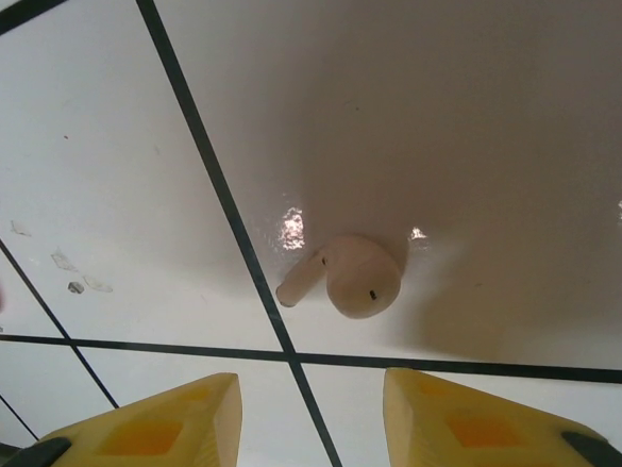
Query: which one closer to camera, the surface at (372, 295) or the surface at (388, 0)? Reply in plain English.
Result: That would be the surface at (388, 0).
Query: which one closer to camera, the surface at (67, 369) or the small pale pink earbud at pixel (352, 274)? Reply in plain English.
Result: That would be the small pale pink earbud at pixel (352, 274).
Query: which one closer to camera, the surface at (405, 346) or the surface at (434, 395)? Reply in plain English.
Result: That would be the surface at (434, 395).
Query: From the camera, how far is the surface at (302, 268)? Reply in plain English.
Result: Estimated at 99 millimetres.
Query: Distance between the small pale pink earbud at pixel (352, 274) and the surface at (372, 295) please
Reply in plain English.
Result: The distance is about 6 millimetres.
Query: What's the distance to the surface at (143, 31) from the camera position? Reply in plain English.
Result: Depth: 82 millimetres.
